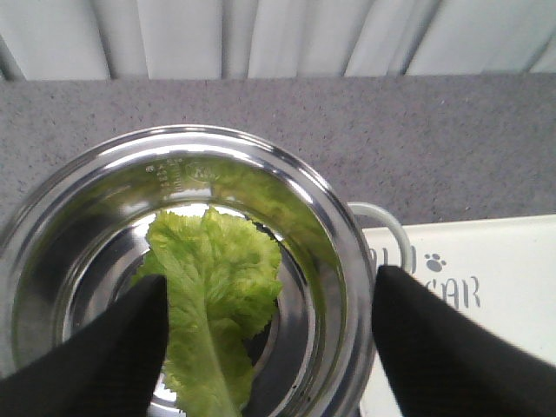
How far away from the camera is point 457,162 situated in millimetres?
496

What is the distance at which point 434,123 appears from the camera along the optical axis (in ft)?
1.724

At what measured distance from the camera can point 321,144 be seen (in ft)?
1.616

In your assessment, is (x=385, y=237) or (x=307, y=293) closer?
(x=307, y=293)

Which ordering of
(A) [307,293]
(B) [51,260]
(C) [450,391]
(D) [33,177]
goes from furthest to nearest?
1. (D) [33,177]
2. (A) [307,293]
3. (B) [51,260]
4. (C) [450,391]

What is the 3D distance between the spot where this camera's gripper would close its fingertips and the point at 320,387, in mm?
160

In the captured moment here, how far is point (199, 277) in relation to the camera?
330 mm

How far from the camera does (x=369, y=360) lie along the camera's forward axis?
0.249 m

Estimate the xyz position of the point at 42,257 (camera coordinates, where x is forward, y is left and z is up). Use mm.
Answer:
(287, 150, -45)

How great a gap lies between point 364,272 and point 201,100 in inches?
12.52

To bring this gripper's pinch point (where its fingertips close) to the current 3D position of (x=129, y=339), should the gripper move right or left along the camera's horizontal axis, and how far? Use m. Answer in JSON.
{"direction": "left", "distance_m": 0.029}

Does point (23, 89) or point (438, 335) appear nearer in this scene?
point (438, 335)

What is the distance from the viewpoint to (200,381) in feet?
0.941

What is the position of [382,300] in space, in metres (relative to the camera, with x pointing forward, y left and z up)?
(0.110, -0.029, -0.028)

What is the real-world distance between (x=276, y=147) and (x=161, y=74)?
261 mm

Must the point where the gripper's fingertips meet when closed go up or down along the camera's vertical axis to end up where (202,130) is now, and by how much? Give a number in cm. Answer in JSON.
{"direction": "up", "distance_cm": 7.4}

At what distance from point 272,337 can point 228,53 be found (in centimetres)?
34.0

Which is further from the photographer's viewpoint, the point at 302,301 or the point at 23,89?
the point at 23,89

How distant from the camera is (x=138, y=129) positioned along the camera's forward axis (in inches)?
18.87

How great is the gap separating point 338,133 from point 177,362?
0.314 metres

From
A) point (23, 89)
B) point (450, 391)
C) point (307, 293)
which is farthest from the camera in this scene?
point (23, 89)

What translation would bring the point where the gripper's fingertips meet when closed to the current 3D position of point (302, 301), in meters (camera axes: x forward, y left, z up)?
(0.224, -0.027, -0.060)

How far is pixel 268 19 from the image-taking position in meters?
0.461

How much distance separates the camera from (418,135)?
513 millimetres

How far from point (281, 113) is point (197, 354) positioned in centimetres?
30.5

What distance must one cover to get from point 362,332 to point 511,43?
1.585 feet

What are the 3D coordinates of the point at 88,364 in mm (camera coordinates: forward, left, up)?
(72, 30, -29)
